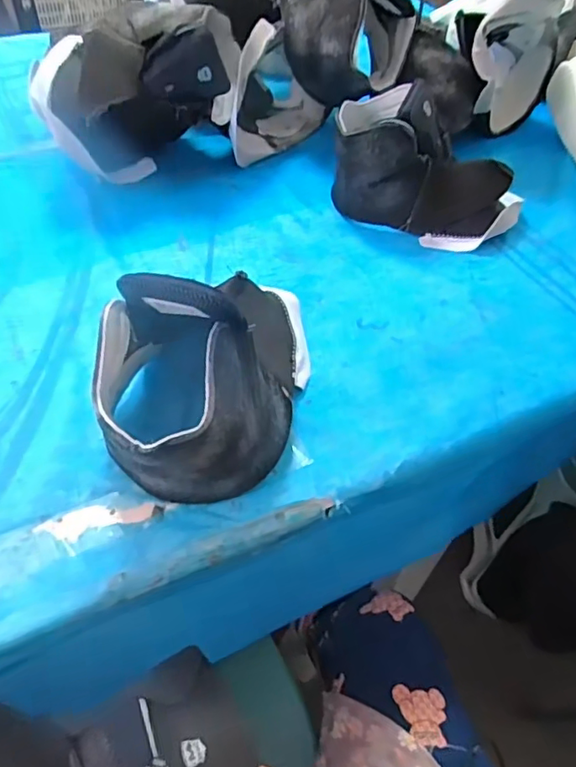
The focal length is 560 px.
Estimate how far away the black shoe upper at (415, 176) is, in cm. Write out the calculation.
Edges: (331, 199), (522, 199)
True span ≈ 25.2 cm
Span in the image = 522 - 331 = 191 px
Depth = focal length · true span / span in the image = 560 · 25.2 / 191 = 73.9 cm
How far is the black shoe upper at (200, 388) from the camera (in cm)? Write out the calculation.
Edges: (197, 281), (197, 504)
True span ≈ 20.4 cm
Span in the image = 504 - 281 = 223 px
Depth = focal length · true span / span in the image = 560 · 20.4 / 223 = 51.2 cm
